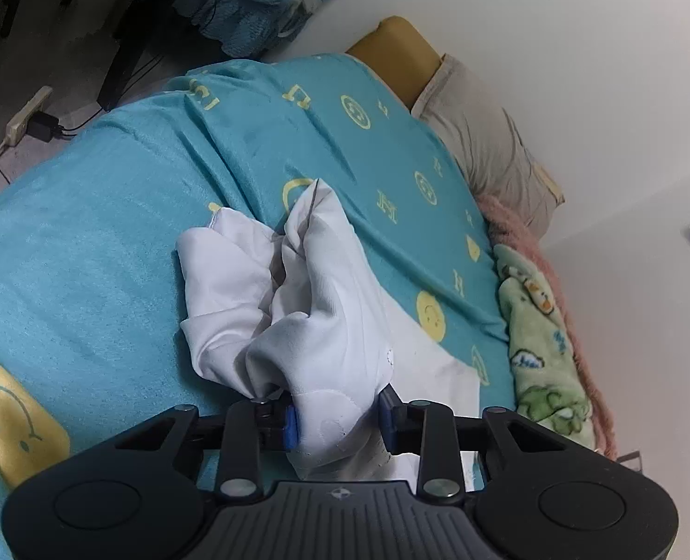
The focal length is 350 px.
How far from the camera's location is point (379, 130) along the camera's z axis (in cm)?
61.2

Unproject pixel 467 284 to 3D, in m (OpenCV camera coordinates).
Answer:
(0.231, 0.006, 0.628)

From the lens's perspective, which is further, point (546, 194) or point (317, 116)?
point (546, 194)

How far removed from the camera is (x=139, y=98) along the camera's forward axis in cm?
71.1

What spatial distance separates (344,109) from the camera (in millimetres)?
527

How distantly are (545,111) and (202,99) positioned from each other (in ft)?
3.885

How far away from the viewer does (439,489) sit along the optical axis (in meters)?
0.058

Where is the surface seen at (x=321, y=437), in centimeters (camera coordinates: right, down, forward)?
(-0.9, 5.8, 12.0)

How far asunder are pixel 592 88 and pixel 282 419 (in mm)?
1410

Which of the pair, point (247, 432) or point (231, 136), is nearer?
point (247, 432)

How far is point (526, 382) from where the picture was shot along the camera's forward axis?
60.9 centimetres

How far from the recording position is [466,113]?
2.936 ft

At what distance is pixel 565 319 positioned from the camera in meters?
0.832

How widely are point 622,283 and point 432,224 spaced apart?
2.954 feet

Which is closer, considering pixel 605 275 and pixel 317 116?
pixel 317 116

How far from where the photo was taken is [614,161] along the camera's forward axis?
101.2 centimetres

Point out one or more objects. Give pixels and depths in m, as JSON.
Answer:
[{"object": "teal bedspread", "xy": [106, 240], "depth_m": 0.169}, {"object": "pillow", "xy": [482, 143], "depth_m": 0.932}, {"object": "green cartoon blanket", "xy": [538, 333], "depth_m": 0.682}]

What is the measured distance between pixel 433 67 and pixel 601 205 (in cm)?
89.9
